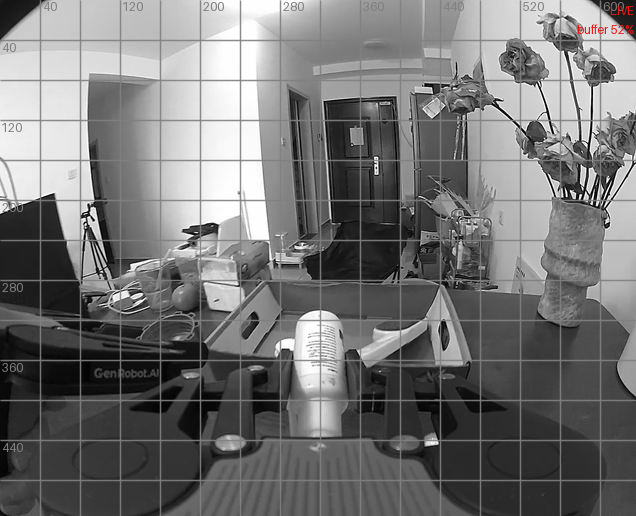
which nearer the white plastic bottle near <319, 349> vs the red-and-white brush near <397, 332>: the white plastic bottle
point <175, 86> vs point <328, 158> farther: point <328, 158>
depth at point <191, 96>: 2.54 m
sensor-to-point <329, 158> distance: 4.59 m
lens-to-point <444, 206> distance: 2.35 m
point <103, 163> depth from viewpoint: 3.25 m
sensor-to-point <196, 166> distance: 2.87 m
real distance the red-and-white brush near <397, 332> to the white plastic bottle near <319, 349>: 0.28 m
